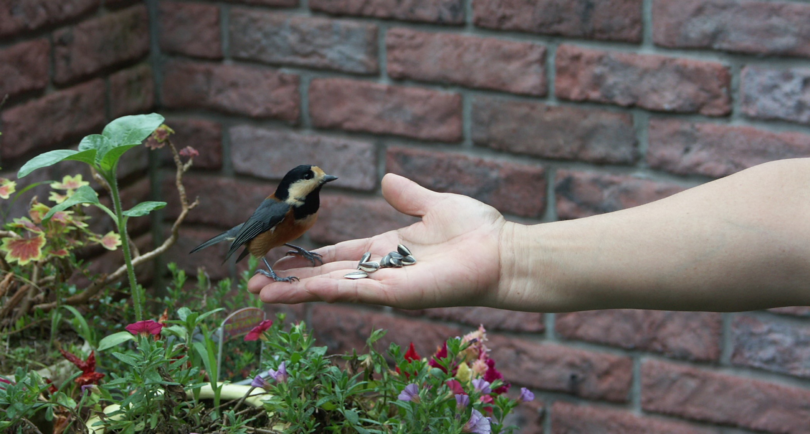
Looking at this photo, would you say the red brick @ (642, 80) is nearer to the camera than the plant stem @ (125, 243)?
no
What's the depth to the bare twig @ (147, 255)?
109.0 cm
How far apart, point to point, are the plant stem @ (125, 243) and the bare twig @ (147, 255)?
8.5 cm
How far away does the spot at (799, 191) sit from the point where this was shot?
102.8 cm
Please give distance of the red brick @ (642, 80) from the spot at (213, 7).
50.7 cm
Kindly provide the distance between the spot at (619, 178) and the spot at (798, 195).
33.2 cm
